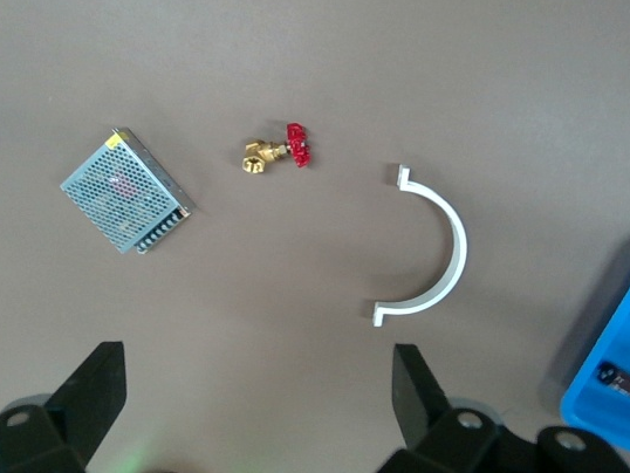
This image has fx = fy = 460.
The distance separating the white curved clamp from the fingertips is 427 mm.
